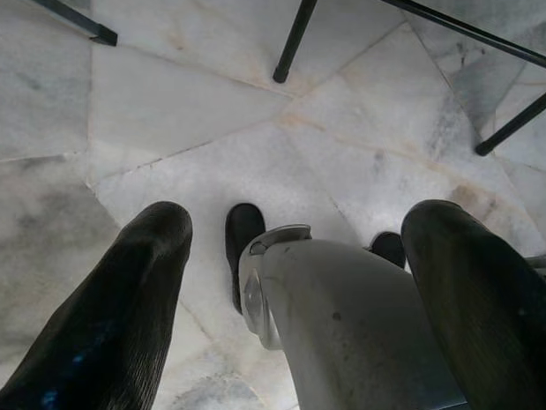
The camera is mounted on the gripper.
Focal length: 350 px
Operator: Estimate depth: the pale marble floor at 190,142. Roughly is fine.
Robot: 585 millimetres
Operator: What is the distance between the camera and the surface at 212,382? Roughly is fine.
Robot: 601 millimetres
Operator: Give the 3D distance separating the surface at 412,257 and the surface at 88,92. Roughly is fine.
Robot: 601 millimetres
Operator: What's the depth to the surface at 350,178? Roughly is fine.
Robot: 625 millimetres
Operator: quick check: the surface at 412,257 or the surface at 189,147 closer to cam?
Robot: The surface at 412,257
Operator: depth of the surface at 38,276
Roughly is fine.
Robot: 562 millimetres
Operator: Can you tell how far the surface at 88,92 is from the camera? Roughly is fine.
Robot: 560 millimetres
